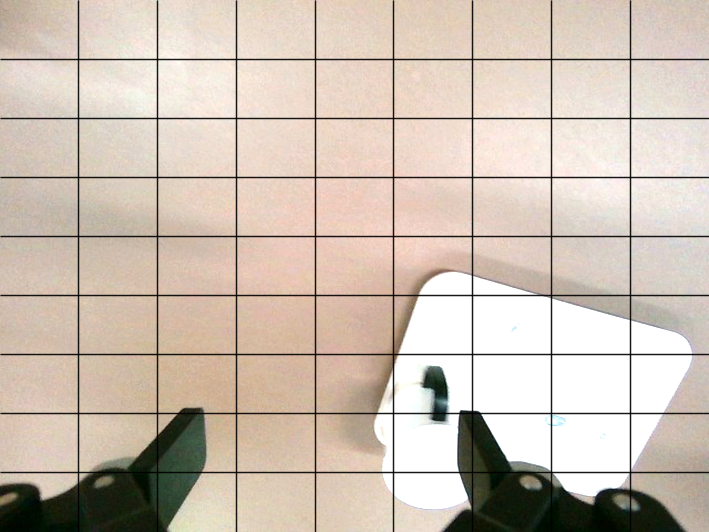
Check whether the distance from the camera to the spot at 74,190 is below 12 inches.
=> No
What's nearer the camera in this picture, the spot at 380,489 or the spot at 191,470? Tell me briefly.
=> Should be the spot at 191,470.
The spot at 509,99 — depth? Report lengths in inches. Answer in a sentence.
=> The spot at 509,99 sits about 15.6 inches away.
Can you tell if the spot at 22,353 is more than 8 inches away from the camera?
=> Yes
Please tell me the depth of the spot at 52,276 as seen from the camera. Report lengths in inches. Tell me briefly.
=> Depth: 17.3 inches.
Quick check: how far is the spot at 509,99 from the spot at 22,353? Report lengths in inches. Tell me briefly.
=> Somewhere around 22.3 inches.
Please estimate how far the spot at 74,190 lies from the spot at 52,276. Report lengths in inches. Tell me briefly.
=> Somewhere around 3.8 inches.
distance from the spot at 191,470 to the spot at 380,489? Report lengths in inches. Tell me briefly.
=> roughly 17.2 inches
